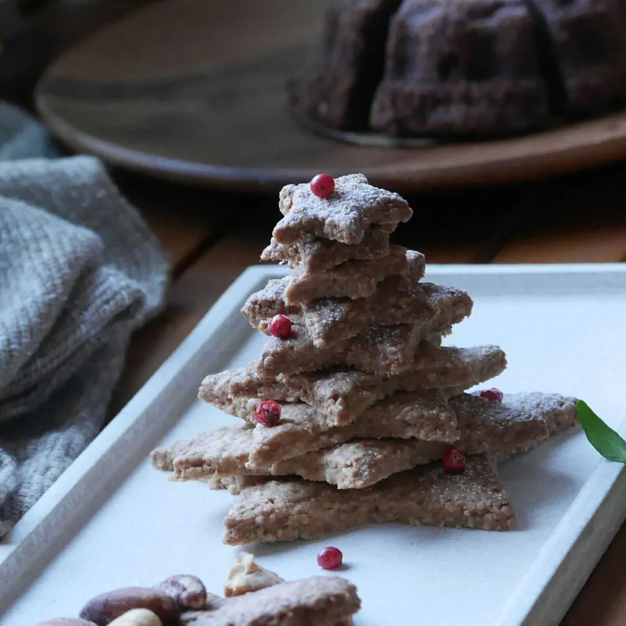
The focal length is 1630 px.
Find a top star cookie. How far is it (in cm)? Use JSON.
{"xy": [338, 210], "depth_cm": 35.3}
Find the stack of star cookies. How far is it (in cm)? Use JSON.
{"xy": [360, 389], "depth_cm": 36.1}
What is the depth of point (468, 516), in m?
0.352
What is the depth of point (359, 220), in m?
0.351
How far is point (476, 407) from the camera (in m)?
0.378
